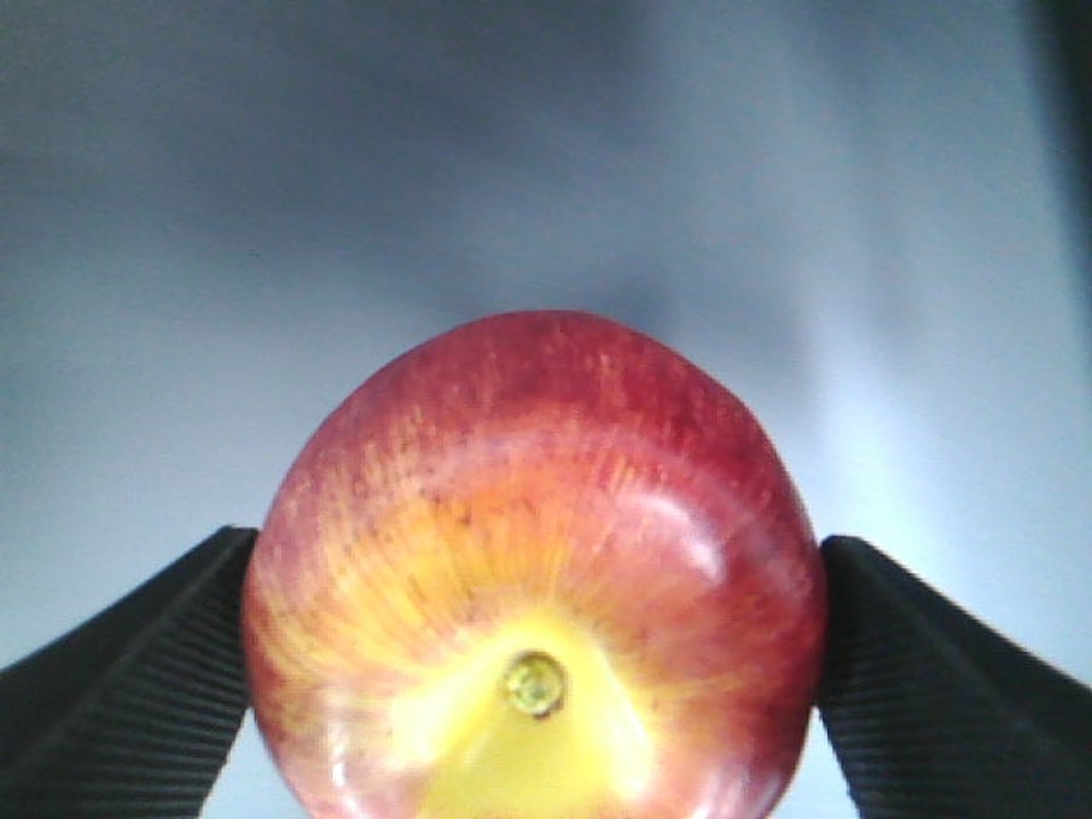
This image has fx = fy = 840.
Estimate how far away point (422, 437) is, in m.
0.093
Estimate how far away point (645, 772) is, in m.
0.092
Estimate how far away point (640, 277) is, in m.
0.244
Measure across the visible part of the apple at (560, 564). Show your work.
Physical span ≈ 6.7 cm
Endpoints: (251, 564), (819, 564)
Apparent span = 819 - 251 = 568 px
